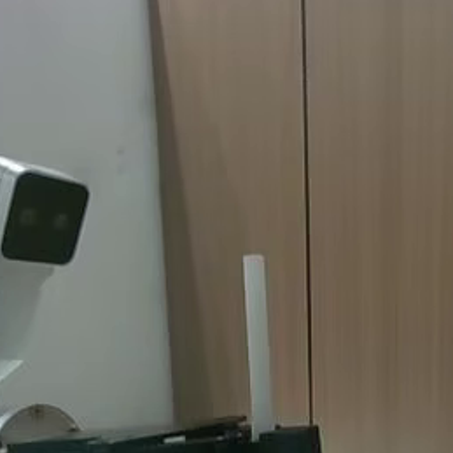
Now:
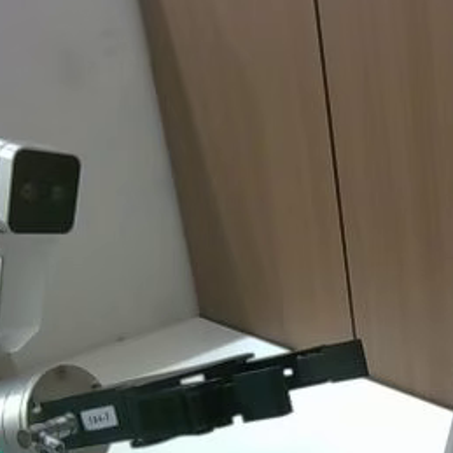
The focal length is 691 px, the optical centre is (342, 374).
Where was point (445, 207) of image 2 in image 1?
[404, 351]
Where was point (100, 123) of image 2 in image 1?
[102, 226]
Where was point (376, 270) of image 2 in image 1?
[337, 402]
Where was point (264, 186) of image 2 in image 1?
[245, 305]
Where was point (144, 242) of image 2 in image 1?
[128, 342]
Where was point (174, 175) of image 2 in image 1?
[167, 283]
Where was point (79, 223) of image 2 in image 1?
[66, 317]
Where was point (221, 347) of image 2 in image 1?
out of view
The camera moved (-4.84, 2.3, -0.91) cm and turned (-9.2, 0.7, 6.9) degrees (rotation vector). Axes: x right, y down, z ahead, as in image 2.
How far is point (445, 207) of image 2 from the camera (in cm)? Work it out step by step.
Same point in image 1: (404, 351)
Lens distortion: small
With the camera's turn undone = (404, 351) rotated by (9.2, -0.7, -6.9) degrees = (387, 232)
Disparity in x = 387 - 445 = -58 px
Pixels from centre = 387 - 342 = 45 px
Depth = (focal length * move right - pixels from centre * move ahead) / disparity = (691 * (-4.84) - 45 * (-0.91)) / (-58) = (-3344.44 - (-40.95)) / (-58) = -3303.49 / (-58) = 57.0 cm
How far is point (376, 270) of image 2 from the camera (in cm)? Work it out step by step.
Same point in image 1: (337, 402)
Lens distortion: small
With the camera's turn undone = (337, 402) rotated by (9.2, -0.7, -6.9) degrees = (325, 292)
Disparity in x = 325 - 376 = -51 px
Pixels from centre = 325 - 342 = -17 px
Depth = (focal length * move right - pixels from centre * move ahead) / disparity = (691 * (-4.84) - (-17) * (-0.91)) / (-51) = (-3344.44 - 15.47) / (-51) = -3359.91 / (-51) = 65.9 cm
